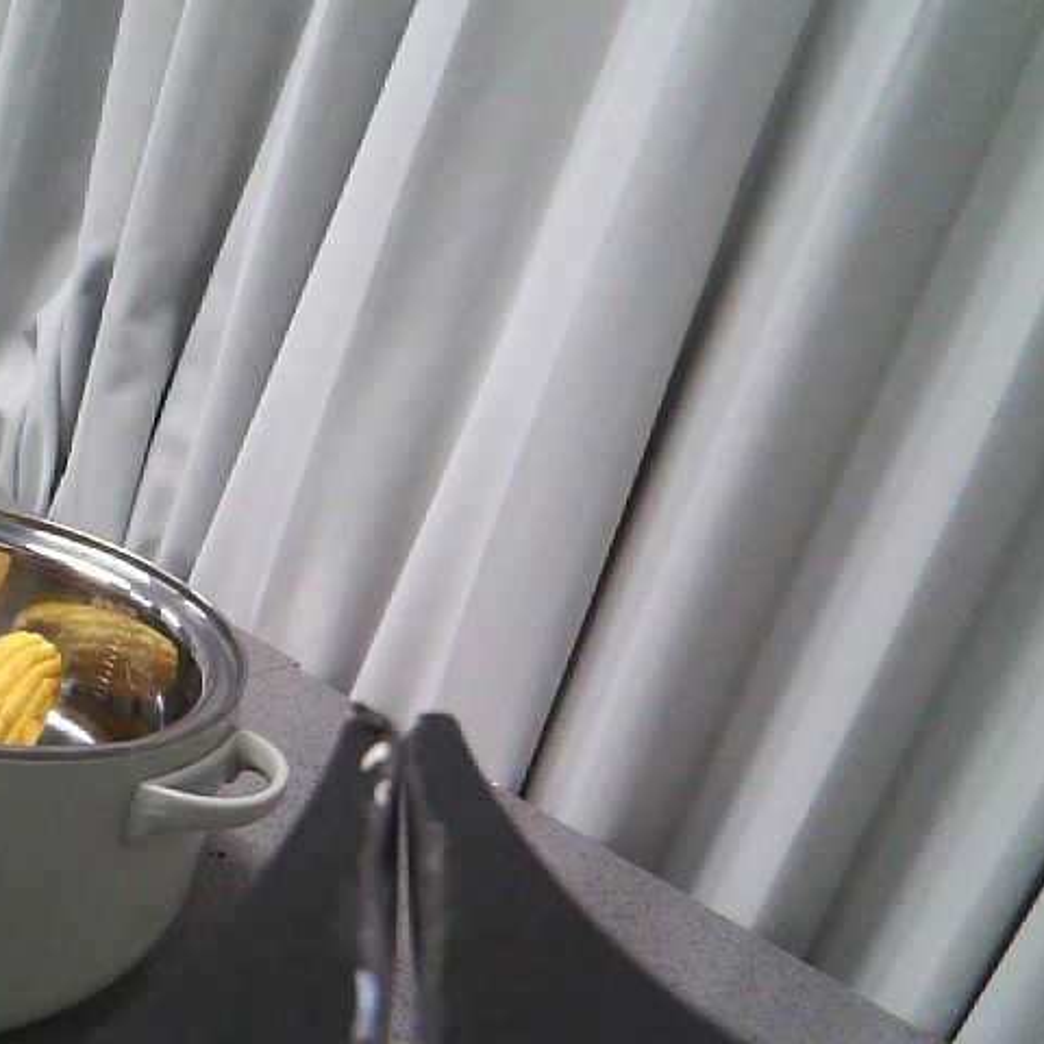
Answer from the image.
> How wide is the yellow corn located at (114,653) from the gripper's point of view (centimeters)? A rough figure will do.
~4 cm.
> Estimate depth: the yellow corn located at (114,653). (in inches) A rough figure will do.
~21 in.
